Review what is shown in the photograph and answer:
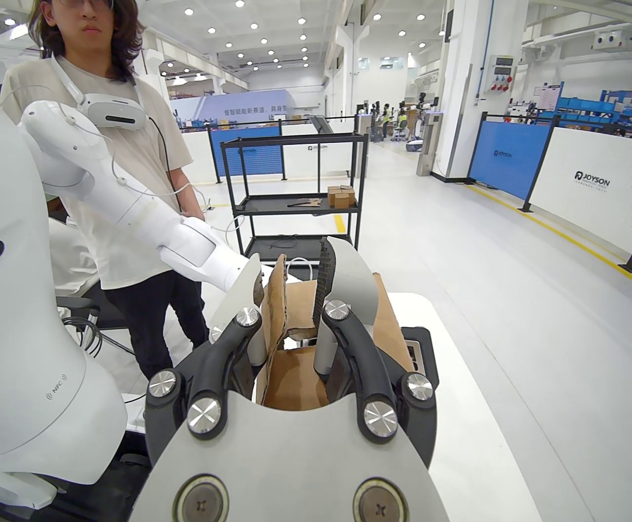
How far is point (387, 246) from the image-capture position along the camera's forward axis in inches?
89.85

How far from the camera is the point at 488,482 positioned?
0.336 metres

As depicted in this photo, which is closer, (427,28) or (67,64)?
(67,64)

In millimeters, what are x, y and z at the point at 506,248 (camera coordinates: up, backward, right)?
(56, -2127, 1968)

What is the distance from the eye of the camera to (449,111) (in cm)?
355.8

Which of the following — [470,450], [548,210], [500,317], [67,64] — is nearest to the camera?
[470,450]

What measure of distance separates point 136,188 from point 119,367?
1.283 meters

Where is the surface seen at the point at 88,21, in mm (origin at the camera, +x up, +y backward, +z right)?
(492, -453, -435)

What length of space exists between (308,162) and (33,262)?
4.119m

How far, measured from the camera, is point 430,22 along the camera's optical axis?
15.001 ft

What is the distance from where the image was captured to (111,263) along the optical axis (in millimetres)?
659

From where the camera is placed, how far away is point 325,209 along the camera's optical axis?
1.450 meters

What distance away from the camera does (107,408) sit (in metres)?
0.401

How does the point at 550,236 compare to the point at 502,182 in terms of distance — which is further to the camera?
the point at 502,182

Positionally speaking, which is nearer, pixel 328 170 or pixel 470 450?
pixel 470 450

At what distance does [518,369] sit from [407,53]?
6.331 m

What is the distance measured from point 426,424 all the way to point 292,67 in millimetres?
6472

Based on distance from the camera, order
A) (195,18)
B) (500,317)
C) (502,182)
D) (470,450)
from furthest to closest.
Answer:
1. (195,18)
2. (502,182)
3. (500,317)
4. (470,450)

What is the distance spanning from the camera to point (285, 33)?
16.197 ft

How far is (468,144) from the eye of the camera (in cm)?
356.6

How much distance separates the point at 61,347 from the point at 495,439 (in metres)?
0.728

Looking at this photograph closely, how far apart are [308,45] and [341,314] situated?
6.805 metres

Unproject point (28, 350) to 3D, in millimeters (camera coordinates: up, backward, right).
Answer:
(-120, -288, -340)
